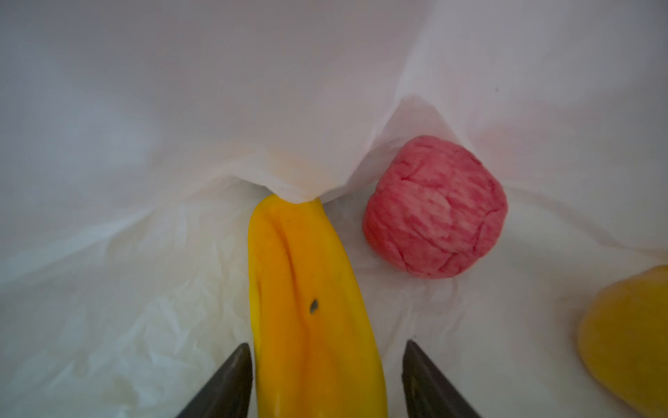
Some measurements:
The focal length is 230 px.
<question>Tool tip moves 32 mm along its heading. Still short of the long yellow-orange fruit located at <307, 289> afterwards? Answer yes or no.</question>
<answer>No.</answer>
